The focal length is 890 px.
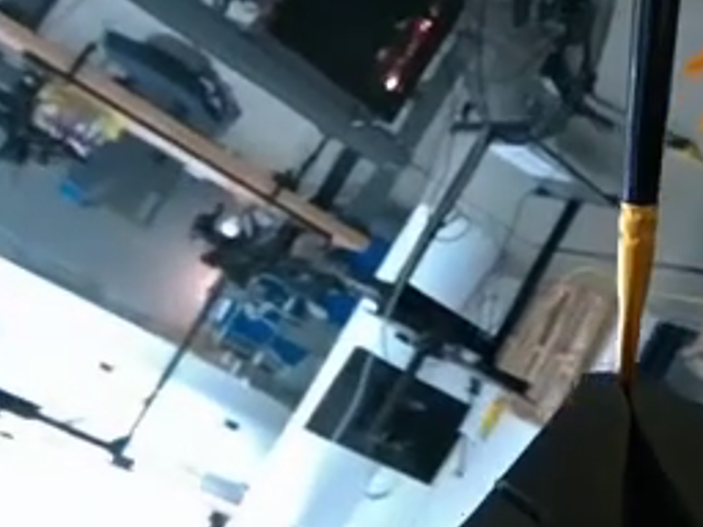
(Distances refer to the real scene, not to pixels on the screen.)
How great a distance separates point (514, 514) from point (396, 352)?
323.2 centimetres

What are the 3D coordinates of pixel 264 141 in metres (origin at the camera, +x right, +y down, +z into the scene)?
(-0.333, -0.504, 3.854)

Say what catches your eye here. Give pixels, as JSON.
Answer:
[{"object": "upright brush", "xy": [641, 100]}]

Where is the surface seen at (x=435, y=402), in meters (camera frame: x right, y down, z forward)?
(0.315, 0.512, 3.303)

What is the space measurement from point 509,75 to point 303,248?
1696mm

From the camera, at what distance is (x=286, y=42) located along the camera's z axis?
262.4cm

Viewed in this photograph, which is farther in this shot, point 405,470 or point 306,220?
point 405,470

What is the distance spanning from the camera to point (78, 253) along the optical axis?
13.490 feet

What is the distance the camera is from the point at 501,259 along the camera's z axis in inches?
157.50

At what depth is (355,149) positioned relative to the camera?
303.7 centimetres

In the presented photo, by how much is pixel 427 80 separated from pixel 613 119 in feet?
2.137

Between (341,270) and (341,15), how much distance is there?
104.9 cm

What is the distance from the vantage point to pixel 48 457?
4.667 meters

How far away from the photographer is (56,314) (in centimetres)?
438.7

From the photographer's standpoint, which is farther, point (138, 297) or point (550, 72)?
point (138, 297)

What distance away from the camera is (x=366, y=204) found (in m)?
3.261

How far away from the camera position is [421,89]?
2953 mm

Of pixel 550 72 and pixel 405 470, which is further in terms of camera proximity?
pixel 405 470
